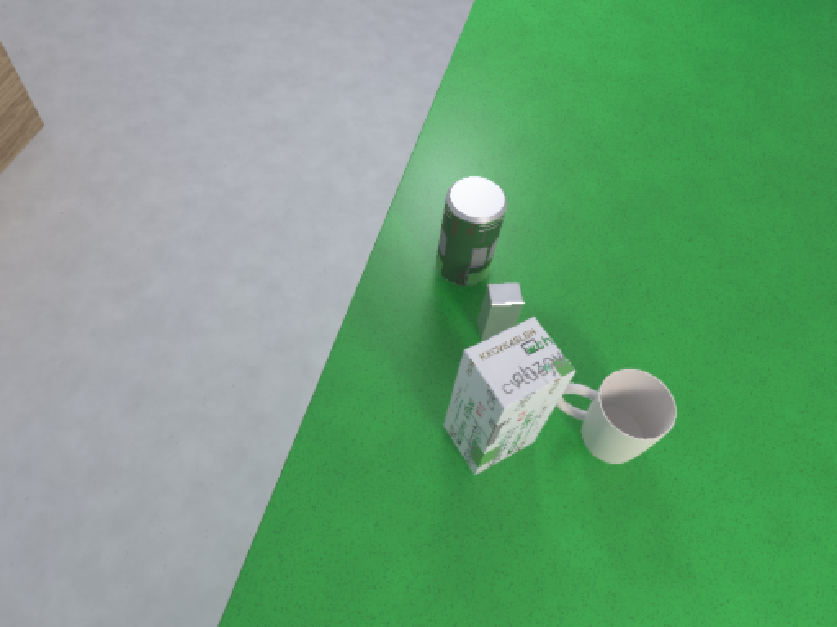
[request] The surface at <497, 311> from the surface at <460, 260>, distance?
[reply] 8cm
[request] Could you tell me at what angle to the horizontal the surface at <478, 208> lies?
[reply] 1 degree
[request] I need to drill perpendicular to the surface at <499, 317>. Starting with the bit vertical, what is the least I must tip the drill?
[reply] 90 degrees
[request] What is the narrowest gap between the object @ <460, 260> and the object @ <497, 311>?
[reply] 5cm
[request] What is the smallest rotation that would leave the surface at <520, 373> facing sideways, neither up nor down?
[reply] 90 degrees
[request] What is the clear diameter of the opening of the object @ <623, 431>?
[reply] 7cm
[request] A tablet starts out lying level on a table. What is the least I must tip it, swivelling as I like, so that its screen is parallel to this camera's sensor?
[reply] 33 degrees
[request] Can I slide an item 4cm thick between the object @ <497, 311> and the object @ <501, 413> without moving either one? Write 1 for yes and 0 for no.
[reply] 1
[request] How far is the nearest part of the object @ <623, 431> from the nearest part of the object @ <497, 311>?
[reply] 9cm
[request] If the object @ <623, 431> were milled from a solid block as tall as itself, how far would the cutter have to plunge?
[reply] 7cm
